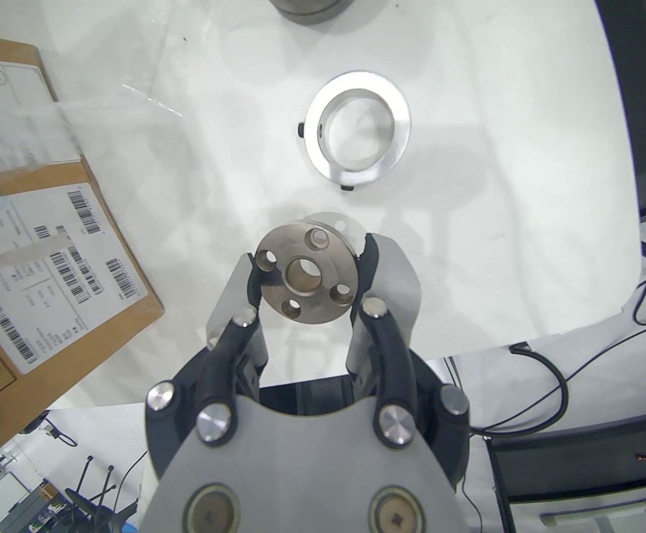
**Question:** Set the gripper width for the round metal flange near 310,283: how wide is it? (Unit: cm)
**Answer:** 4.4 centimetres

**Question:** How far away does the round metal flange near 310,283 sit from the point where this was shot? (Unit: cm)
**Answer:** 11.7 centimetres

